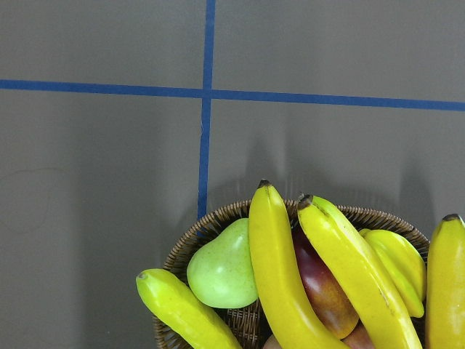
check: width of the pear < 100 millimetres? yes
